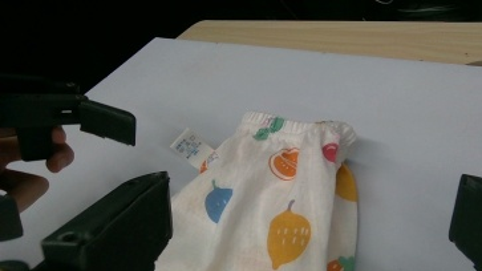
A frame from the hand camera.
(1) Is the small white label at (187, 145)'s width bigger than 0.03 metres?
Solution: No
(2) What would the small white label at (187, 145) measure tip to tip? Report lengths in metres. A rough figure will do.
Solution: 0.03 metres
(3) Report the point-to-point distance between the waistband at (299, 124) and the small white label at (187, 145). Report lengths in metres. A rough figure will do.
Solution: 0.09 metres
